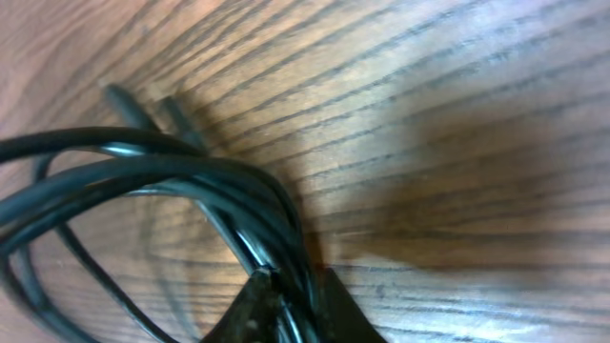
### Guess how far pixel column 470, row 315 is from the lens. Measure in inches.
Approximately 3.8 inches

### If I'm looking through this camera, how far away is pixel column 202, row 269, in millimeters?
Approximately 143 millimeters

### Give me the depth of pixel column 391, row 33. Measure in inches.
Approximately 3.7 inches

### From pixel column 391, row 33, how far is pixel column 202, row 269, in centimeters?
Approximately 12.4 centimeters

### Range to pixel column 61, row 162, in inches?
Approximately 7.0 inches

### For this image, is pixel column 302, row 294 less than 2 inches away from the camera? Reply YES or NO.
NO

